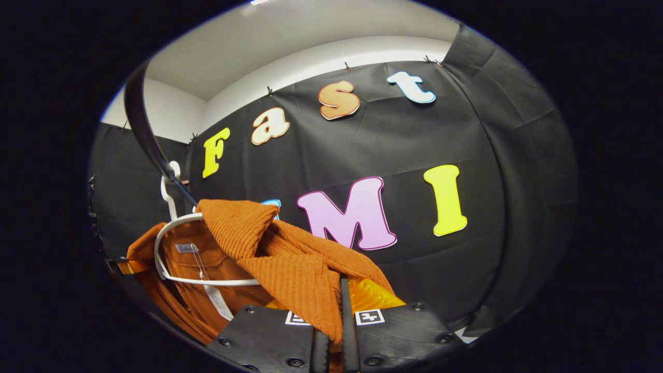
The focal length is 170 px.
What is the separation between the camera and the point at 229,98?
1.365m

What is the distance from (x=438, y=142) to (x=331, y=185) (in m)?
0.482

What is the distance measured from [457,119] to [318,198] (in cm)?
75.1

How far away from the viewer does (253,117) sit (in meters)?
0.787

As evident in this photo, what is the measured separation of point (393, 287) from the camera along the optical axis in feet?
1.627

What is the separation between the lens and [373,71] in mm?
666

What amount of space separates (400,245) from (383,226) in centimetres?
10.6

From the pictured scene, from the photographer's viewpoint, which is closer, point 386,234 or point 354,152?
point 386,234

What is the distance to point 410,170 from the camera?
0.554 m

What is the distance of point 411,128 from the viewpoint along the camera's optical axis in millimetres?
580

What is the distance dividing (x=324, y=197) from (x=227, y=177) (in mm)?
565

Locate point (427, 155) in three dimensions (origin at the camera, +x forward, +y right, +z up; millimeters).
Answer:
(548, 362, 155)

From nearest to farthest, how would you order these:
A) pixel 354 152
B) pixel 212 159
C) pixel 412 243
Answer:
pixel 412 243 → pixel 354 152 → pixel 212 159

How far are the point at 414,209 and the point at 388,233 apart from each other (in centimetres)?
13.4

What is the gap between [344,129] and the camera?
0.647 metres

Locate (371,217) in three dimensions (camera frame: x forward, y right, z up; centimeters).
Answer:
(56.0, 13.6, -10.6)

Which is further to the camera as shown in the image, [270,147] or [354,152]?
[270,147]

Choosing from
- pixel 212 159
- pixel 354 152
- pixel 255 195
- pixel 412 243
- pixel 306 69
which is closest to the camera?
pixel 412 243

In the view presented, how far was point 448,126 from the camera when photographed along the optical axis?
0.537m

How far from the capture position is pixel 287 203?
25.59 inches

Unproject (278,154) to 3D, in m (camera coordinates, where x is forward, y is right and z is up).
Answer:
(0.702, -0.243, 0.184)

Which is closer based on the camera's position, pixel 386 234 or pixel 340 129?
pixel 386 234

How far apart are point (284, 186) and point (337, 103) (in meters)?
0.496
